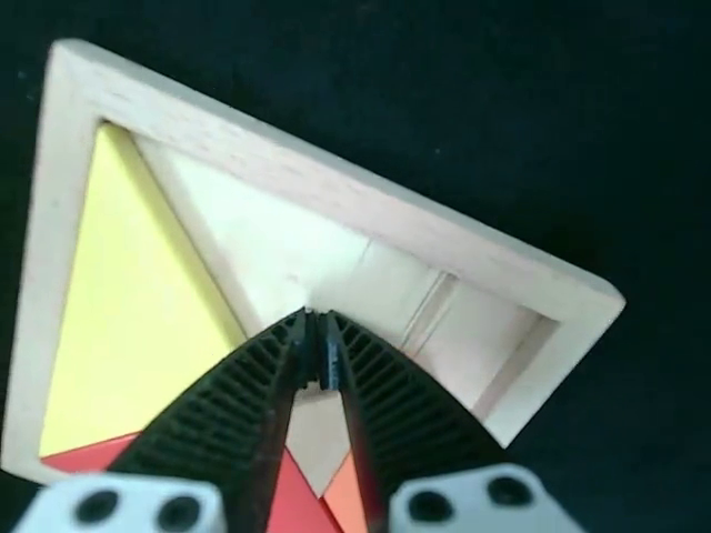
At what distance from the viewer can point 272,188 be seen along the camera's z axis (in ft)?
0.327

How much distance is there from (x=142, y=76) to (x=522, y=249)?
3.19 inches

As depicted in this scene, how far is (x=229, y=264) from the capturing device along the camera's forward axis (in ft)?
0.370

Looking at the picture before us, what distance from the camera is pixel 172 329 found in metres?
0.117

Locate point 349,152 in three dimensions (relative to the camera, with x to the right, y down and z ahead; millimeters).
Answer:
(0, -21, 102)

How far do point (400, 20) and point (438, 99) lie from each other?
0.016 meters

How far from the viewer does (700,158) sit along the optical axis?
100 mm

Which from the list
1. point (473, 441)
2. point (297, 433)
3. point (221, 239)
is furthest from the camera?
point (297, 433)

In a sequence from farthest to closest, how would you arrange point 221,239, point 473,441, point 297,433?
point 297,433 → point 221,239 → point 473,441

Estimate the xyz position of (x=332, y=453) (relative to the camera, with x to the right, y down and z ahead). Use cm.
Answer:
(-0.4, 5.2, 13.5)

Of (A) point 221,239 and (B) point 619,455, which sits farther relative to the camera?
(B) point 619,455

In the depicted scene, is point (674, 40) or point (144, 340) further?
point (144, 340)

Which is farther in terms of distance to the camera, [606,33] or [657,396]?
[657,396]

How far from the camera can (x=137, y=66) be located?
0.095 meters

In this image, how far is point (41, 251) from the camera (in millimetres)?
107

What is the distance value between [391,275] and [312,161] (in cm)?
3.2

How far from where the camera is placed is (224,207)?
0.107 m

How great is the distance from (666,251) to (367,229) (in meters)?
0.065

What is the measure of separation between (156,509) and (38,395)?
2.99 inches

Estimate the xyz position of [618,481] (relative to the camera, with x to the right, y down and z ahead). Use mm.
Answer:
(75, 62, 141)

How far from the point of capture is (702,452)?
135mm

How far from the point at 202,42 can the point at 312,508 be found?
0.396ft

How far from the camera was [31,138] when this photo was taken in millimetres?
102
